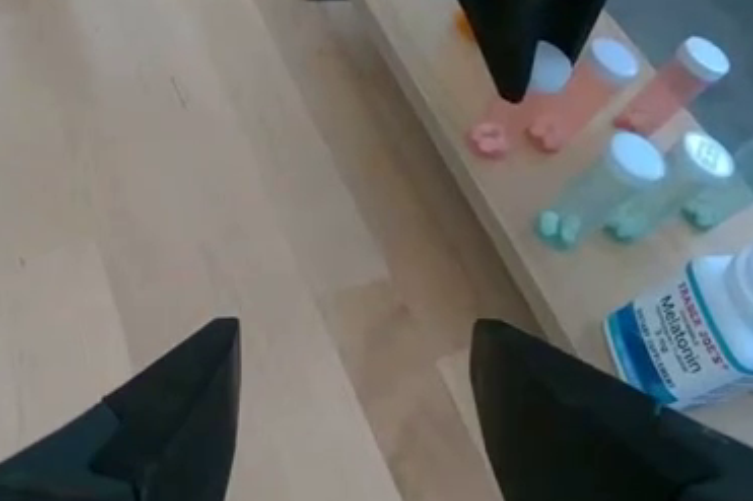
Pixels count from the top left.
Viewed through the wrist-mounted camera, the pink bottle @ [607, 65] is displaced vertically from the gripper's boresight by 2.7 cm up.
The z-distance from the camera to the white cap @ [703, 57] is 34.7 cm.
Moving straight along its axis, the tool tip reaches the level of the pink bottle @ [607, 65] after 23.2 cm.
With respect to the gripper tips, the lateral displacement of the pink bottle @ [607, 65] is 14.3 cm right.
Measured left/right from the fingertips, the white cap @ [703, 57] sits 20.9 cm right.
